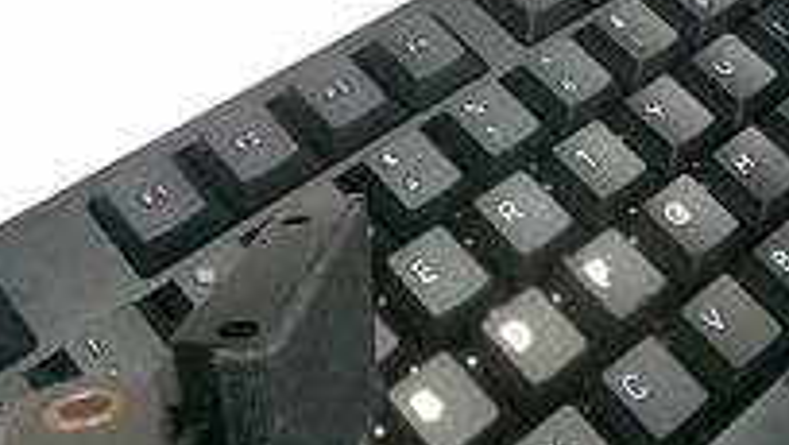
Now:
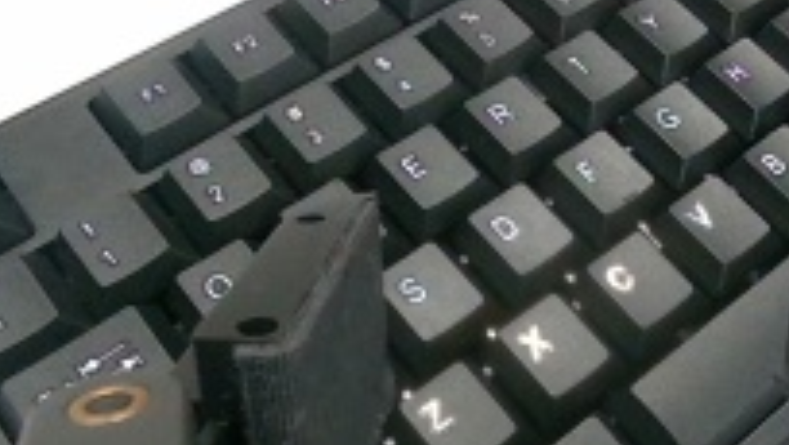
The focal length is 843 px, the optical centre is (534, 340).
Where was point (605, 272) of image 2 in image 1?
[620, 380]
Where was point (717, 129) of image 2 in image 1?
[726, 224]
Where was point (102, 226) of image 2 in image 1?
[107, 341]
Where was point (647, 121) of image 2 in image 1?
[657, 218]
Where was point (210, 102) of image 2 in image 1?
[214, 204]
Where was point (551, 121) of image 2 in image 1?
[561, 219]
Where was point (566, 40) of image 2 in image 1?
[573, 132]
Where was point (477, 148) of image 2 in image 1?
[488, 250]
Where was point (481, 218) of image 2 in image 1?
[494, 325]
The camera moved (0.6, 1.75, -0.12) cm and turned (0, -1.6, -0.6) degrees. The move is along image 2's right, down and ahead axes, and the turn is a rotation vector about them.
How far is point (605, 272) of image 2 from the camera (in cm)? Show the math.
In image 1: (620, 380)
Lens distortion: small
Corrected for the turn = (620, 380) rotated by (0, 1.6, 0.6) degrees = (643, 381)
Disparity in y = 381 − 272 = 109 px
Pixels from centre = 381 − 340 = 41 px
Depth = (focal length × move down − pixels from centre × move ahead) ÷ disparity = (843 × 1.75 − 41 × (-0.12)) ÷ 109 = (1475.25 − (-4.92)) ÷ 109 = 1480.17 ÷ 109 = 13.6 cm
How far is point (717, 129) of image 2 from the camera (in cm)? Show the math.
In image 1: (726, 224)
Lens distortion: small
Corrected for the turn = (726, 224) rotated by (0, 1.6, 0.6) degrees = (752, 225)
Disparity in y = 225 − 129 = 96 px
Pixels from centre = 225 − 340 = -115 px
Depth = (focal length × move down − pixels from centre × move ahead) ÷ disparity = (843 × 1.75 − (-115) × (-0.12)) ÷ 96 = (1475.25 − 13.8) ÷ 96 = 1461.45 ÷ 96 = 15.2 cm
